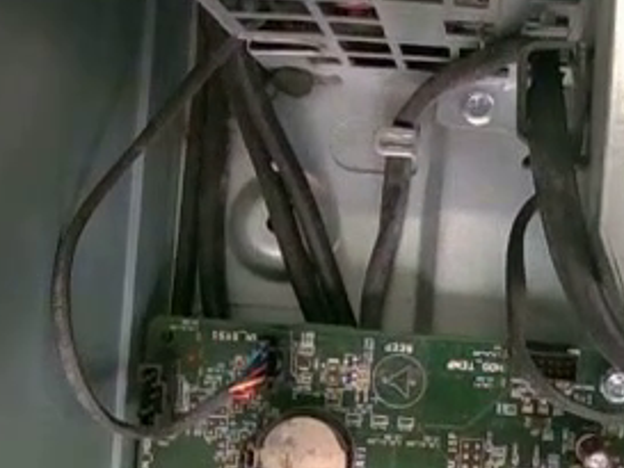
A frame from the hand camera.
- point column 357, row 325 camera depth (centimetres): 22.6
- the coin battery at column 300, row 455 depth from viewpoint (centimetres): 20.7
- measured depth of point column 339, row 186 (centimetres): 23.3
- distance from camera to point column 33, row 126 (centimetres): 16.9
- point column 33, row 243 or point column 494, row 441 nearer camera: point column 33, row 243
